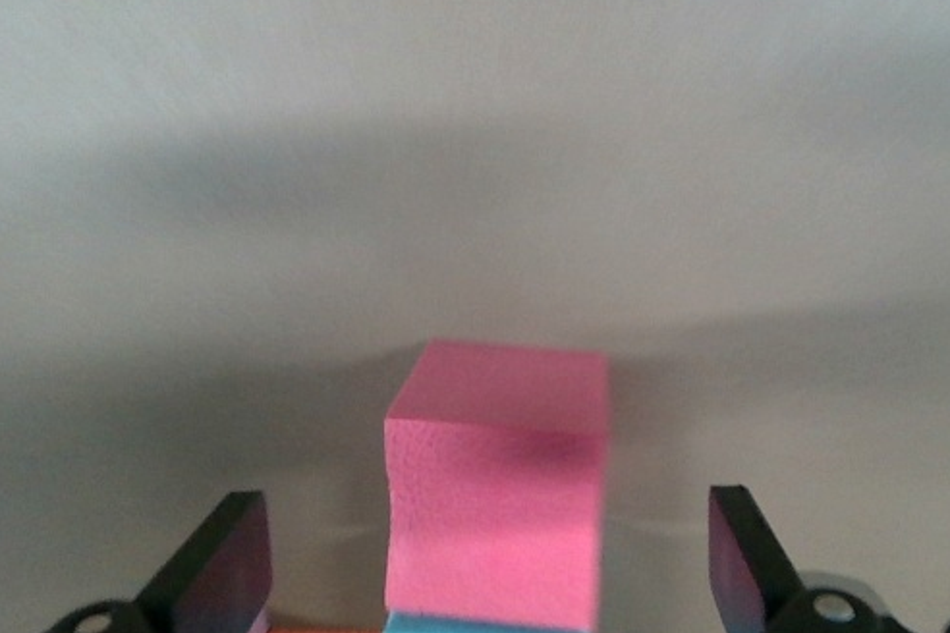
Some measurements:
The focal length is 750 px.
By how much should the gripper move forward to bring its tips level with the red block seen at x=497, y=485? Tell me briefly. 3.3 cm from the fingertips.
